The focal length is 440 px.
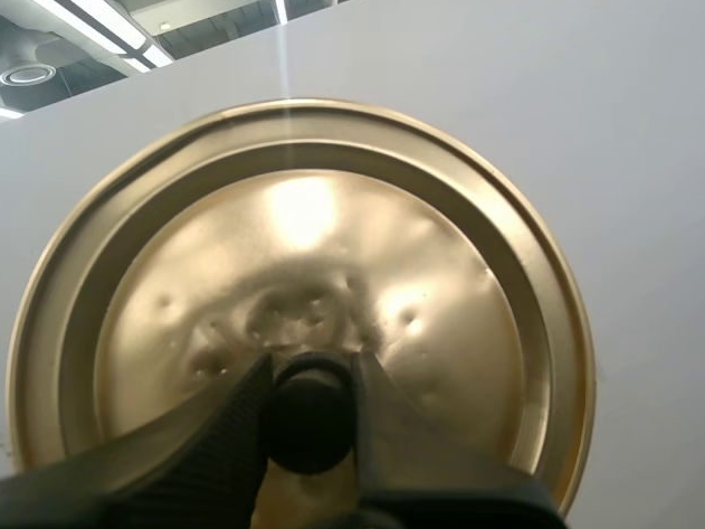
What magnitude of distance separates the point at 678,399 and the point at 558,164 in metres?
0.165

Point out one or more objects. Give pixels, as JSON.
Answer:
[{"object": "gold lid", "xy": [294, 264]}]

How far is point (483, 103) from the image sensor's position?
0.290 metres

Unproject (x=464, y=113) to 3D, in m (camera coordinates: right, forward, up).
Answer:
(0.075, 0.288, 0.101)

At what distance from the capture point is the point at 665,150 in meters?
0.286

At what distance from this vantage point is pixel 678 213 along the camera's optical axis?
0.280 m

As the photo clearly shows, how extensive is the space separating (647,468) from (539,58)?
27.2 centimetres

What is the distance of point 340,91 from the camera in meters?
0.288

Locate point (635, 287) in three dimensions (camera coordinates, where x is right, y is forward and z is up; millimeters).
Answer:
(181, 274, -15)

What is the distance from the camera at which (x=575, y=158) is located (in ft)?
0.938

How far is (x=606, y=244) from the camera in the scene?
0.912ft

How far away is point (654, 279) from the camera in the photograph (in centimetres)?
27.4

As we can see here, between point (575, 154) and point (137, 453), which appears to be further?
point (575, 154)

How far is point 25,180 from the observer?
279mm

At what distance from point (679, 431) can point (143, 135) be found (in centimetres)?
38.3

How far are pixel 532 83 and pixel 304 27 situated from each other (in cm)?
16.0
